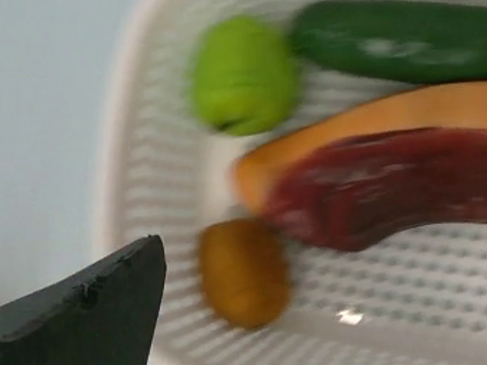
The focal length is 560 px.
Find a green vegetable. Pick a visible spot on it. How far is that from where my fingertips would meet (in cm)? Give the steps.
Where the fingertips would meet: at (324, 241), depth ≈ 14.9 cm
Green vegetable: at (247, 77), depth ≈ 31.1 cm
Ahead = object depth - fingertip depth = 31.1 - 14.9 = 16.2 cm
Right of the fingertips ≈ -4.4 cm
Down from the fingertips ≈ -7.2 cm
Total distance = sqrt(ahead^2 + right^2 + down^2) = sqrt(16.2^2 + (-4.4)^2 + (-7.2)^2) = 18.3 cm
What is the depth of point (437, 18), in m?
0.308
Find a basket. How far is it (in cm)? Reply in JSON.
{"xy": [388, 344], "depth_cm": 32.6}
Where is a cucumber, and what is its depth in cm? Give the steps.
Position in the image: (378, 38)
Edges: (416, 2), (416, 82)
Size in pixels = 82 - 2 = 80 px
Physical size ≈ 4.5 cm
Distance = focal length * physical size / size in pixels = 560 * 4.5 / 80 = 31.5 cm
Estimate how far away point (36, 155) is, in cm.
42.9
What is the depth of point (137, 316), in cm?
12.9
